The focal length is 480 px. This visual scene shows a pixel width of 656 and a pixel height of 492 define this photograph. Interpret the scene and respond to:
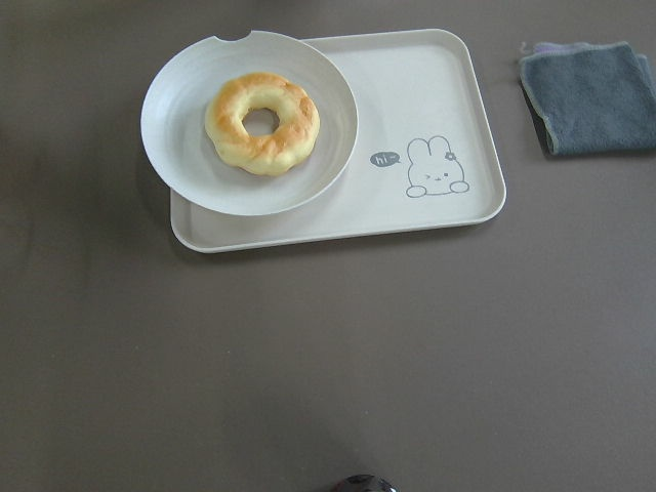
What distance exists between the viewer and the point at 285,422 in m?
0.380

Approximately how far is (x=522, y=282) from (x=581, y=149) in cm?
14.8

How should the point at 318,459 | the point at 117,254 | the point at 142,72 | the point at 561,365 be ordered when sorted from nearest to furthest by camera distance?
the point at 318,459
the point at 561,365
the point at 117,254
the point at 142,72

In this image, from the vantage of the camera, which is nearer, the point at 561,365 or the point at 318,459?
the point at 318,459

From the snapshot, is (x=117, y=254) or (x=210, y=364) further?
(x=117, y=254)

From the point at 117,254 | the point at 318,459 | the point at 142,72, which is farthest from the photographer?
the point at 142,72

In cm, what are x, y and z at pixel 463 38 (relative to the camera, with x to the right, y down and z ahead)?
(14.6, -22.6, 51.2)

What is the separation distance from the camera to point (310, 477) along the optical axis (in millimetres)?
366

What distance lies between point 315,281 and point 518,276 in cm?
17.9

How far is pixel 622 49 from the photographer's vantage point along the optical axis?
19.52 inches

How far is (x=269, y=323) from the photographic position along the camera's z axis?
40.7 centimetres

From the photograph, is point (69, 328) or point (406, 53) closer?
point (69, 328)

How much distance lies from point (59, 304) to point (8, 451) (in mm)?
120

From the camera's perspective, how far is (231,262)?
16.75 inches

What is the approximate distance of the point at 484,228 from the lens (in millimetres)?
437

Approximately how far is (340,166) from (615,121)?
277 mm

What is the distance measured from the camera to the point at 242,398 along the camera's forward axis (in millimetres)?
386

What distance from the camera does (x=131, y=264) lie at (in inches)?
16.75

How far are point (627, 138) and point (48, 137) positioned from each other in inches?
22.21

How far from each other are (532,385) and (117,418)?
33.7 centimetres

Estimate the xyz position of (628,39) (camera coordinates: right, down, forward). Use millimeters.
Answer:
(324, -226, 512)

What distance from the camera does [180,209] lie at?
438 millimetres

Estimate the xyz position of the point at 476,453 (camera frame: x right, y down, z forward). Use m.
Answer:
(0.115, 0.160, 0.372)
